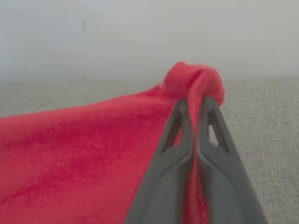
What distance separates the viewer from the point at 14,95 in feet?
1.185

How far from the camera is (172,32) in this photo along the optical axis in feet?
1.423

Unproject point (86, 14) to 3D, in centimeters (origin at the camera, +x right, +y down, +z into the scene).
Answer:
(-8.7, -13.8, 45.0)

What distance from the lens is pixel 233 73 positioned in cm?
44.7

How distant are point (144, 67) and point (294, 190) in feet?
1.079

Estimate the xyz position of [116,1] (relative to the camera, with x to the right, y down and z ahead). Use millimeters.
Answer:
(-43, -151, 425)

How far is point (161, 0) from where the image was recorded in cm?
40.9

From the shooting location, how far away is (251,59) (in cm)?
42.6

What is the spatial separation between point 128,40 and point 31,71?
18.1cm

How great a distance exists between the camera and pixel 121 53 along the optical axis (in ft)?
1.559

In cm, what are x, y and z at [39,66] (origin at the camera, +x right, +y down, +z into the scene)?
(-17.1, -7.4, 52.8)

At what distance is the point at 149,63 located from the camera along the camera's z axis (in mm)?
473

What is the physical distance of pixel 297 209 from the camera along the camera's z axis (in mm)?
180

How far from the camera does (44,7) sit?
0.459 m
